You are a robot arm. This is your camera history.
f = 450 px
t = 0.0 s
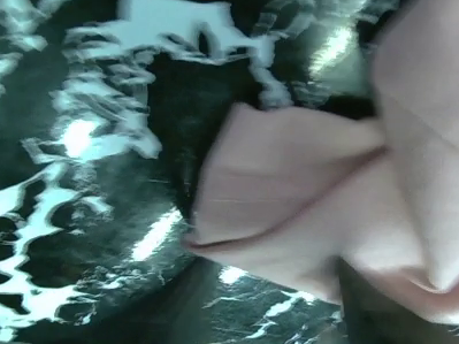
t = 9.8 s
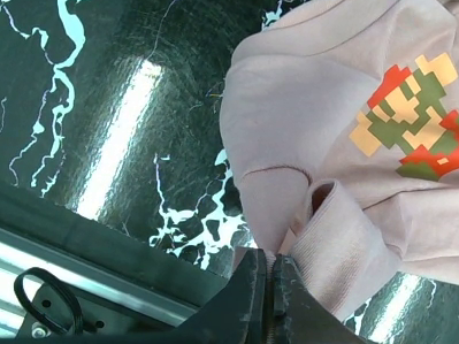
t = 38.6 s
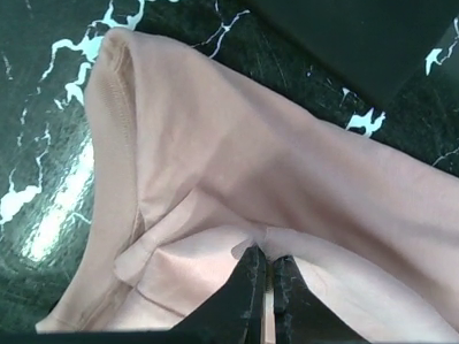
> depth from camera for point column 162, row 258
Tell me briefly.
About 0.236 m.
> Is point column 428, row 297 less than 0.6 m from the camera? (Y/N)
Y
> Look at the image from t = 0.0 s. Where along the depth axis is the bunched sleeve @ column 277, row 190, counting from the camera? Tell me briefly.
0.123 m from the camera.
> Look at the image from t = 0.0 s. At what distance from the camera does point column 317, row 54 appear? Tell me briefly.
0.098 m from the camera.
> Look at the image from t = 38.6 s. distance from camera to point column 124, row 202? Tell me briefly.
Its depth is about 0.246 m.
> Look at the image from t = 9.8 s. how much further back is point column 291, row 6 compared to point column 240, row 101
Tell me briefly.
0.055 m farther.
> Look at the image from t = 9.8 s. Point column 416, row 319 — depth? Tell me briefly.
Approximately 0.353 m.
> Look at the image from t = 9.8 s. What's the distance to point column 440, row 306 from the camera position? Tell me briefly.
About 0.352 m from the camera.
